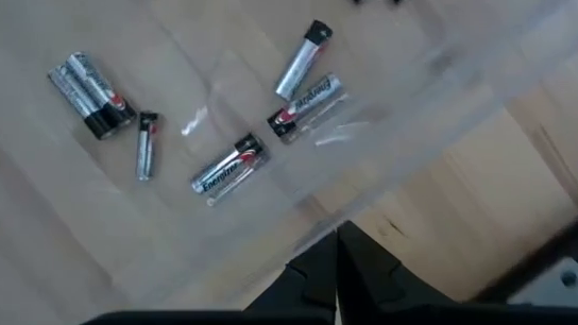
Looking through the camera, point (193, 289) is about 22.9 centimetres away.
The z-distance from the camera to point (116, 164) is 22.4 centimetres.
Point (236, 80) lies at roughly 21.8 centimetres from the camera.
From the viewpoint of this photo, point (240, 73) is 21.8 centimetres away.
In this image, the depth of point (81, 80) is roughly 21.8 centimetres.
